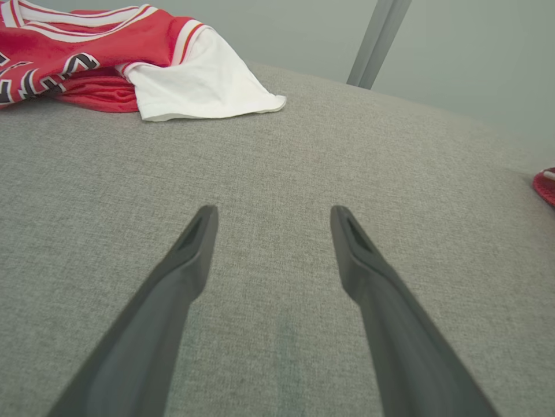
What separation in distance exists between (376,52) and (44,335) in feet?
2.319

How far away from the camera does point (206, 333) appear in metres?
0.131

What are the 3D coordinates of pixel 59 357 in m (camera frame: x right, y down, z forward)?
(-0.091, 0.063, 0.112)

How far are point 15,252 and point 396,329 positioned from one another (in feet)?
0.560

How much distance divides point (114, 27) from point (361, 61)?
52.0 cm

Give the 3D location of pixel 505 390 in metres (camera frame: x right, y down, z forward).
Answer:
(0.118, 0.094, 0.146)

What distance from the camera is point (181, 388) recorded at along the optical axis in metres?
0.117

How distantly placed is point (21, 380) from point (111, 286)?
47 millimetres

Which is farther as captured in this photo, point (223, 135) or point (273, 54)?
point (273, 54)

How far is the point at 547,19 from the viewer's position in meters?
0.559

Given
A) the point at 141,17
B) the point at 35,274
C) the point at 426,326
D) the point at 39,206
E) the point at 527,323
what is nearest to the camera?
the point at 426,326

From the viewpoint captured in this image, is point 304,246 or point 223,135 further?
point 223,135

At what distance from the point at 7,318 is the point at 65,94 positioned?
170mm

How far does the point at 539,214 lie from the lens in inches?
9.78

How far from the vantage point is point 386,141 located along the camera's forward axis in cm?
27.1

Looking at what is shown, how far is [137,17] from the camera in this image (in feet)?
0.885

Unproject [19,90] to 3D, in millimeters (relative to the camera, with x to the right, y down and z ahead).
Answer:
(-179, -82, 180)

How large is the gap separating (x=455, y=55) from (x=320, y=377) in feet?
2.422

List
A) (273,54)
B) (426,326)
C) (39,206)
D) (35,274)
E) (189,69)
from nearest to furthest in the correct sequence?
(426,326) < (35,274) < (39,206) < (189,69) < (273,54)

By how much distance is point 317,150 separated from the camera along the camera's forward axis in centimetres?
23.6

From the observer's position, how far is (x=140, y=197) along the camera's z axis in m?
0.167

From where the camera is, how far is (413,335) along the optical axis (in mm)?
66

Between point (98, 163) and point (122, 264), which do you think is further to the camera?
point (98, 163)
